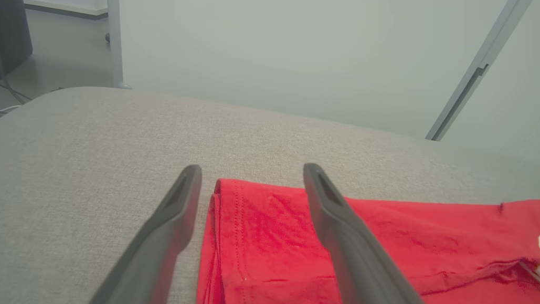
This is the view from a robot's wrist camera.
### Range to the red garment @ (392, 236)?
Approximately 23.5 centimetres.

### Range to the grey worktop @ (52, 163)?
Approximately 23.7 centimetres.

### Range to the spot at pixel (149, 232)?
Approximately 7.1 centimetres.

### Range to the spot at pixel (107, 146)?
Approximately 27.4 centimetres.

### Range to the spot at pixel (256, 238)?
Approximately 20.5 centimetres.

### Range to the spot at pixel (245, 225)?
Approximately 20.8 centimetres.

